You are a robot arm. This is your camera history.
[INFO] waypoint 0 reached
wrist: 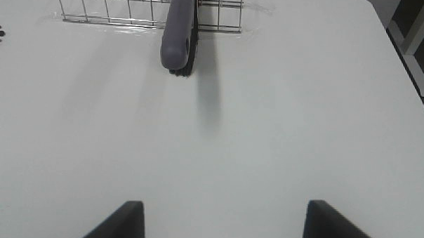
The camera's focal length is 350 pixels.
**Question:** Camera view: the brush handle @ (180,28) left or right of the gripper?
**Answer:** left

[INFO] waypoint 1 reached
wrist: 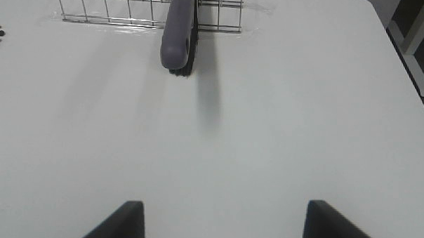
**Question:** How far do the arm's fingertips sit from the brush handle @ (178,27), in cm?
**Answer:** 30.1cm

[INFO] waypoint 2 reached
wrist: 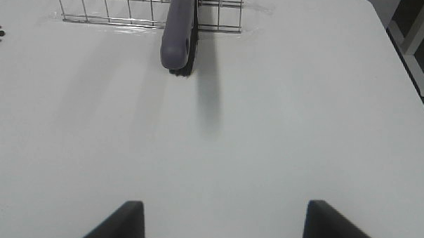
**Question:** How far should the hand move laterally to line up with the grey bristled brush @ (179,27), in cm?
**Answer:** 4.3cm to the left

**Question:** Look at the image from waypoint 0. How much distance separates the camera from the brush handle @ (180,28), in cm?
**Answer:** 37.8cm

